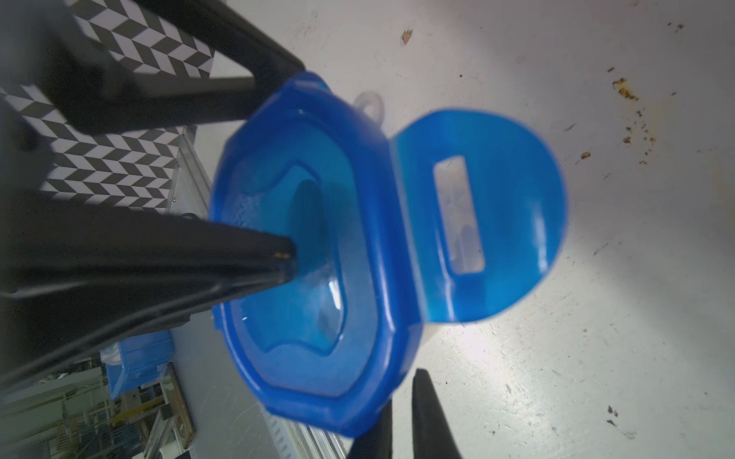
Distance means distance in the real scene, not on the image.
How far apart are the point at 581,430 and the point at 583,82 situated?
19.1 centimetres

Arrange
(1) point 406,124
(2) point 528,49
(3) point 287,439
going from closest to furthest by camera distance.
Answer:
(2) point 528,49 < (1) point 406,124 < (3) point 287,439

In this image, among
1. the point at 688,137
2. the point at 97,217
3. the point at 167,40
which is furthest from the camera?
the point at 167,40

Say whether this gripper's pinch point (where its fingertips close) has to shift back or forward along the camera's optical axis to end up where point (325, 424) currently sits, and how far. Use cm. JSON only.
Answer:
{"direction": "back", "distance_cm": 2.4}

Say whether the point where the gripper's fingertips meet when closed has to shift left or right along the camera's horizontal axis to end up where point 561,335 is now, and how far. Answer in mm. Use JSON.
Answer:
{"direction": "right", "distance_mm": 105}

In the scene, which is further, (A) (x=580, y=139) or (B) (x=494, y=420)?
(B) (x=494, y=420)

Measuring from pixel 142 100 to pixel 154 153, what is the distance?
549 millimetres

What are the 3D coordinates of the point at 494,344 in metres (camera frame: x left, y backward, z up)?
(-0.074, -0.179, -0.067)

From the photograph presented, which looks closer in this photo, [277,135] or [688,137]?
[277,135]

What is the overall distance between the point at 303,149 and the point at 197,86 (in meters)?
0.046

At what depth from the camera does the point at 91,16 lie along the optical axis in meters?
0.341

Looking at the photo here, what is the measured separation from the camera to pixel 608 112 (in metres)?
0.141

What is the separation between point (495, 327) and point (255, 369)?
0.150m

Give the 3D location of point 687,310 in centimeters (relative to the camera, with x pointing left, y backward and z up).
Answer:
(-14.9, -12.7, -3.2)

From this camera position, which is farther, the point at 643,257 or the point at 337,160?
the point at 643,257

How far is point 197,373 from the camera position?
512mm

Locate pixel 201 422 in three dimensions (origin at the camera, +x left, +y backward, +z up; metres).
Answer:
(0.374, -0.511, -0.340)

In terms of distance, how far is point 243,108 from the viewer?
89 millimetres

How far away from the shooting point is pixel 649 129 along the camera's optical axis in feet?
0.435

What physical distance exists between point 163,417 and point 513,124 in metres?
0.892

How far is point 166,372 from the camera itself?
2.002 feet

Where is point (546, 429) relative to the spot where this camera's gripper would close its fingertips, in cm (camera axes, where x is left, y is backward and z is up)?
(-10.0, -6.8, -6.2)

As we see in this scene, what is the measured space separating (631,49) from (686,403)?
0.569 ft

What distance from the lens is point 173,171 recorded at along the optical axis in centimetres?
52.2

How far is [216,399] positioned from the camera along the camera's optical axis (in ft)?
1.521

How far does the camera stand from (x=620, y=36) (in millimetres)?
138

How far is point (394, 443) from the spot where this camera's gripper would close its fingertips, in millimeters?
165
